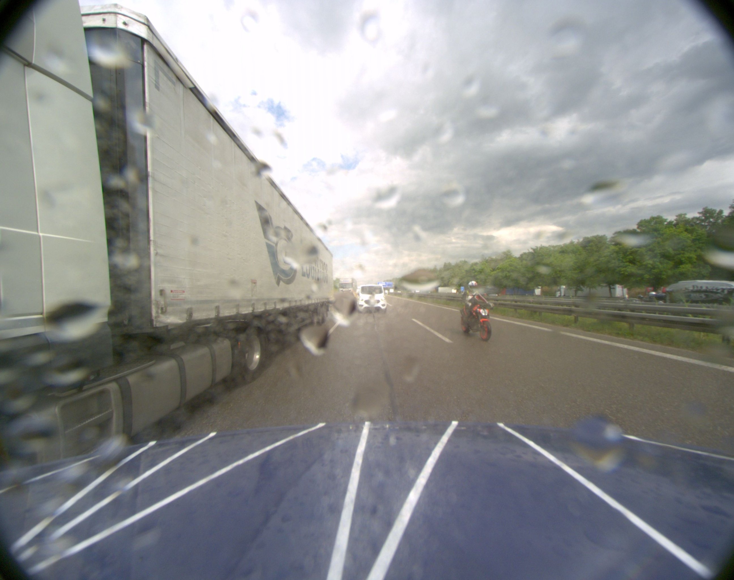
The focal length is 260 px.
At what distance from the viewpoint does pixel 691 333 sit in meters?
5.98

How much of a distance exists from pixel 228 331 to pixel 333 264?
38.1 feet

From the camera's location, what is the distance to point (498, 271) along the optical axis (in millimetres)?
66598

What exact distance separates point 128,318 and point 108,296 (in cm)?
24

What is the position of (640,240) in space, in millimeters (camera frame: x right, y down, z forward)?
(36252, -7030, 34399)

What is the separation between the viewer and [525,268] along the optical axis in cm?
5913

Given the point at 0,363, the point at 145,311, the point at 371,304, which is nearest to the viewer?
the point at 0,363

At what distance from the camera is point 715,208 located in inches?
2554

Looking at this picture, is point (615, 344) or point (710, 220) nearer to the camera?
point (615, 344)

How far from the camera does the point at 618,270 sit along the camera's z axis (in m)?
35.2

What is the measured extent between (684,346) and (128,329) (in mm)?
10188

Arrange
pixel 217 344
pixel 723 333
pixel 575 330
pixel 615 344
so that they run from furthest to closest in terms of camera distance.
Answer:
pixel 575 330
pixel 615 344
pixel 723 333
pixel 217 344

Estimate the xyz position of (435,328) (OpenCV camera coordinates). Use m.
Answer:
(2.71, 1.45, 10.34)

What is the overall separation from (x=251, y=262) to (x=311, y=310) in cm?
536

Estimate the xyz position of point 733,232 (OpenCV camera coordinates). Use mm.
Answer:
(78525, -12889, 55396)

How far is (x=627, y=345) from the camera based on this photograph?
684cm

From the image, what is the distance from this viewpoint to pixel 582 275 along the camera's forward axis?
51.4m

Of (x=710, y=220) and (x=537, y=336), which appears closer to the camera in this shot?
(x=537, y=336)

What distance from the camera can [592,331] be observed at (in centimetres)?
827

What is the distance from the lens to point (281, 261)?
20.0 ft

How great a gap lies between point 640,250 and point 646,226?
602cm

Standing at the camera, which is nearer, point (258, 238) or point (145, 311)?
point (145, 311)

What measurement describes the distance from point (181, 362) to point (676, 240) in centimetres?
4993
